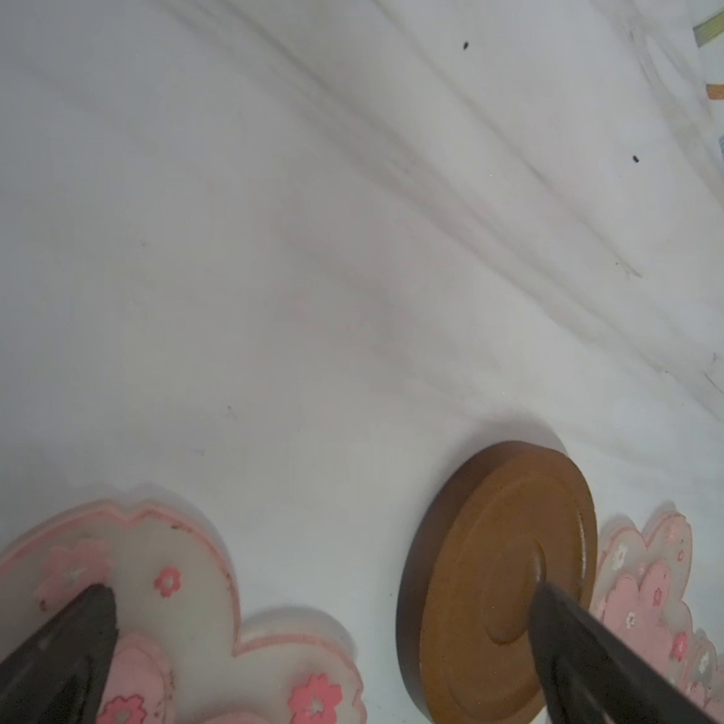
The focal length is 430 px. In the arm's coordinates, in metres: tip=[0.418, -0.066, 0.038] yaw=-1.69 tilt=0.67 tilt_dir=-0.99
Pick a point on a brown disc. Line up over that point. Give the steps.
Brown disc: pixel (509, 524)
Spot straight below the gripper: (262, 556)
Error right in the picture: about 0.097 m
Error up in the picture: about -0.009 m (measured parallel to the ground, though from here the point appears above the landing spot)
Picture right, in the arm's axes = (cos(yaw), sin(yaw)) = (cos(-1.69), sin(-1.69)) = (-0.119, -0.993)
Picture up, in the arm's axes = (-sin(yaw), cos(yaw)) = (0.993, -0.119)
Move = error right * picture right + error up * picture up = 0.097 * (-0.119, -0.993) + (-0.009) * (0.993, -0.119) = (-0.020, -0.095) m
Goal = tip + move = (0.418, -0.066) + (-0.020, -0.095) = (0.398, -0.161) m
Distance to move = sqrt((-0.020)^2 + (-0.095)^2) = 0.097 m
Lined up already (within 0.02 m)? 0.097 >= 0.02, so no
